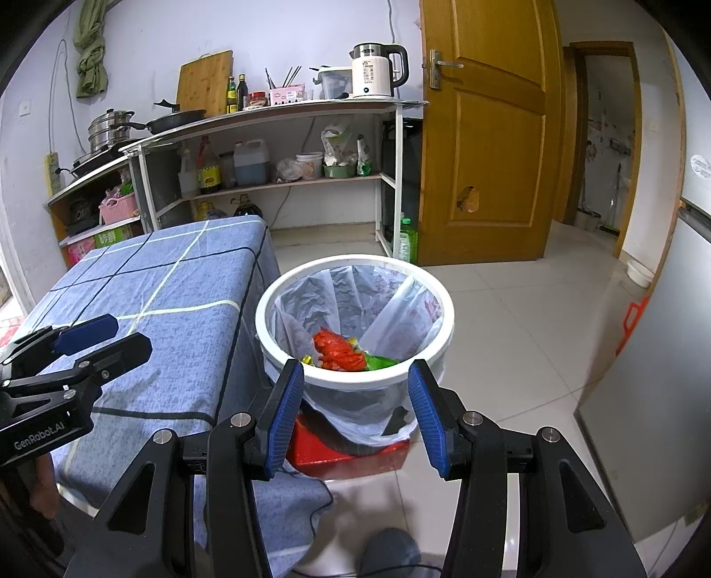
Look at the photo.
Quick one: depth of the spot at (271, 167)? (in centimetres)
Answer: Measured from the camera, the spot at (271, 167) is 115.0 cm away.
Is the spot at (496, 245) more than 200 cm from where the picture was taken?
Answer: Nope.
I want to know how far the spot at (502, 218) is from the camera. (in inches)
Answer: The z-distance from the camera to the spot at (502, 218) is 44.8 in.
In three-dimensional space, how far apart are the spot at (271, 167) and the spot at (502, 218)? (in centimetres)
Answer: A straight line from the spot at (271, 167) to the spot at (502, 218) would be 112.8 cm long.
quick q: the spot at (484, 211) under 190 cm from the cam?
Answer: Yep.
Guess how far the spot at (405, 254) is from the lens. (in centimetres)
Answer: The spot at (405, 254) lies at roughly 113.2 cm from the camera.
